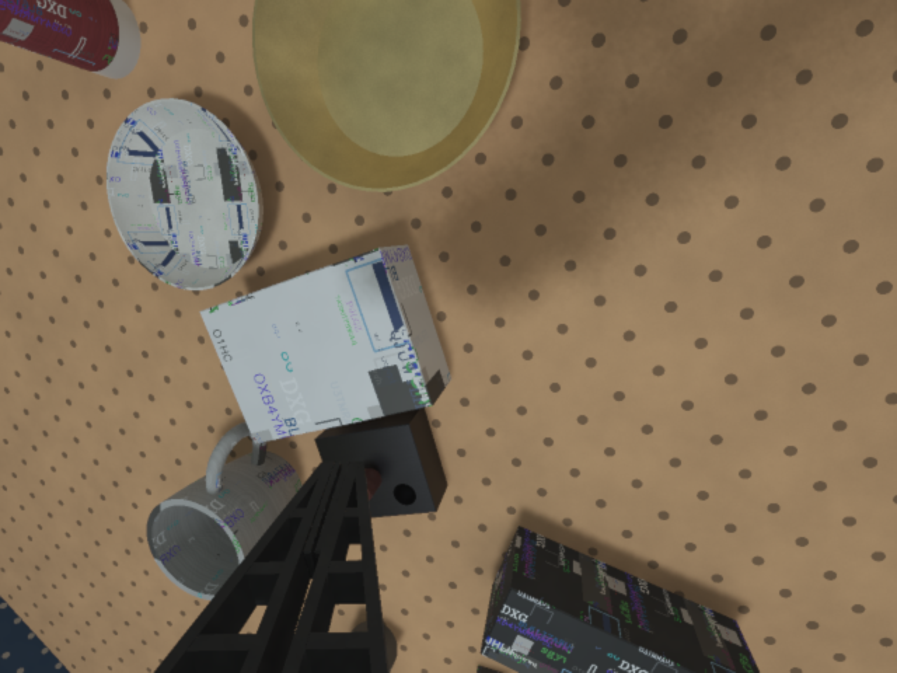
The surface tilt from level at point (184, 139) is 1 deg.
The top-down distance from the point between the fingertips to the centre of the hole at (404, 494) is 10 centimeters.
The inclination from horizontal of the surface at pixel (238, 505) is 87 deg.
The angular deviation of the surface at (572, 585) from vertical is 0 deg.
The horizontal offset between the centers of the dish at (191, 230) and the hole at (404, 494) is 25 centimeters.
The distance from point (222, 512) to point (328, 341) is 14 centimeters.
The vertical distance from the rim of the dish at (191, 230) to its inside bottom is 2 centimeters.
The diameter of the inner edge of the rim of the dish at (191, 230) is 12 centimeters.
